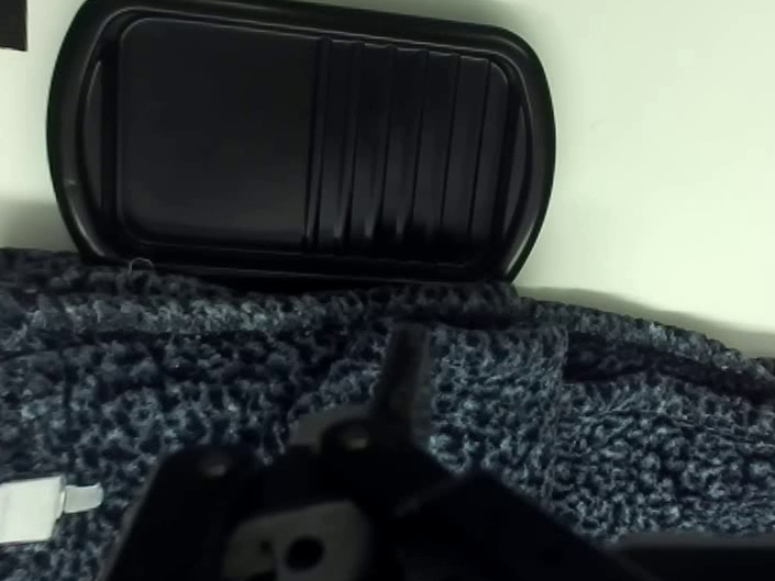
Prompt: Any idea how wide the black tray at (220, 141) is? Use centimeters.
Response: 15.0cm

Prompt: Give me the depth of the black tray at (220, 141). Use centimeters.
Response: 43.8cm

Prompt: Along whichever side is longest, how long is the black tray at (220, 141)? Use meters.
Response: 0.265m

